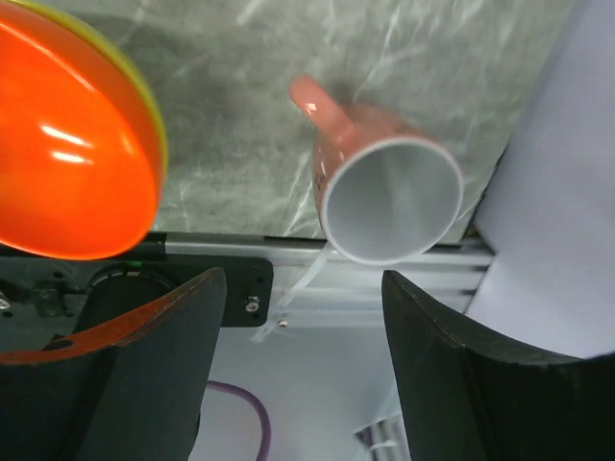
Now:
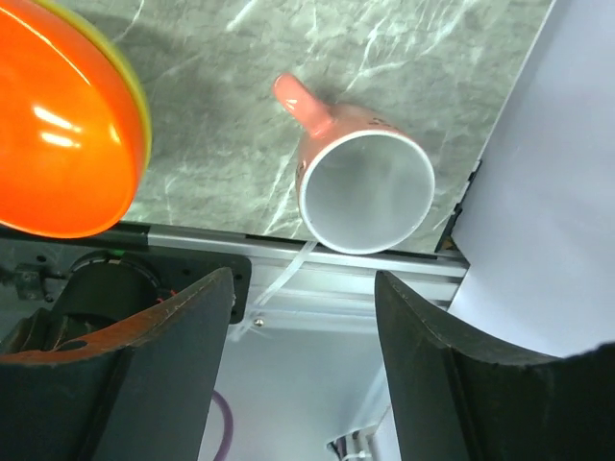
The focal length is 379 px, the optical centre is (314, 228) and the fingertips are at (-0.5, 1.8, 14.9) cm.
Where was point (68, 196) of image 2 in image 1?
[85, 215]
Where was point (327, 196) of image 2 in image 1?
[350, 208]
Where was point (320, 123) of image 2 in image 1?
[341, 130]
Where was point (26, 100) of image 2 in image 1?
[32, 118]
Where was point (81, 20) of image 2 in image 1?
[80, 24]
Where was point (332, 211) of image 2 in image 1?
[355, 224]
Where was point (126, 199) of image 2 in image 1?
[147, 215]
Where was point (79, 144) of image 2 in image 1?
[92, 160]
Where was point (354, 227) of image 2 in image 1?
[378, 238]
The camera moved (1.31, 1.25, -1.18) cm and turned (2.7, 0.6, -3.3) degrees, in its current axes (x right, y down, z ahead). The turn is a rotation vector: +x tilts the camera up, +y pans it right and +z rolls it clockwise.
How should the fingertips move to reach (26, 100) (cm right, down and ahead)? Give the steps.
In image 1: (32, 118)
Lens distortion: small
Corrected for the turn = (32, 118) rotated by (-2.7, -0.6, 3.3) degrees = (36, 120)
Disparity in y = 120 − 100 = 20 px
Pixels from centre = 120 − 228 = -108 px
Depth = (focal length × move down − pixels from centre × move ahead) ÷ disparity = (379 × 1.25 − (-108) × (-1.18)) ÷ 20 = (473.75 − 127.44) ÷ 20 = 346.31 ÷ 20 = 17.3 cm
Right of the camera ≈ -13.3 cm
Down from the camera ≈ -6.0 cm
Offset = (right, down, depth) − fingertips = (-13.3, -6.0, 17.3) − (-0.5, 1.8, 14.9) = (-12.8, -7.8, 2.4) cm
Between the fingers? no
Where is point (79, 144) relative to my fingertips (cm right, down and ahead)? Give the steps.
In image 1: (92, 160)
Lens distortion: small
Corrected for the turn = (92, 160) rotated by (-2.7, -0.6, 3.3) degrees = (92, 165)
Disparity in y = 165 − 144 = 21 px
Pixels from centre = 165 − 228 = -63 px
Depth = (focal length × move down − pixels from centre × move ahead) ÷ disparity = (379 × 1.25 − (-63) × (-1.18)) ÷ 21 = (473.75 − 74.34) ÷ 21 = 399.41 ÷ 21 = 19.0 cm
Right of the camera ≈ -12.0 cm
Down from the camera ≈ -4.3 cm
Offset = (right, down, depth) − fingertips = (-12.0, -4.3, 19.0) − (-0.5, 1.8, 14.9) = (-11.5, -6.1, 4.1) cm
Between the fingers? no
